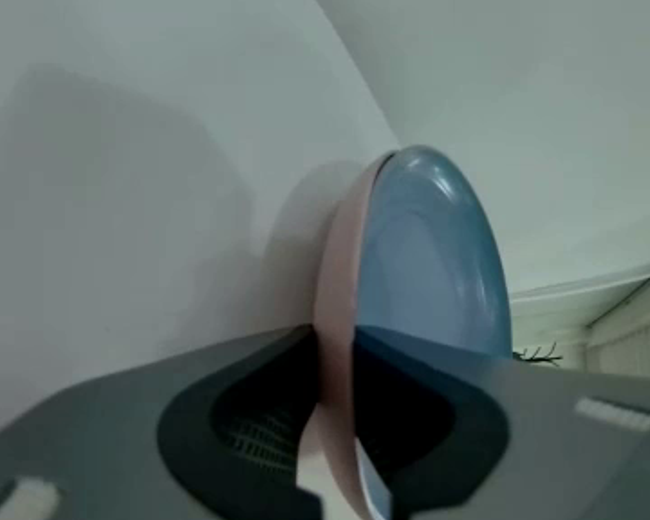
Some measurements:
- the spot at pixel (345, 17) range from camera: 294mm
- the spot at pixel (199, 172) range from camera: 124mm
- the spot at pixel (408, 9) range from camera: 270mm
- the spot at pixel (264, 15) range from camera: 159mm
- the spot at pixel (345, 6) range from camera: 278mm
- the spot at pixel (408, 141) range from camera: 509mm
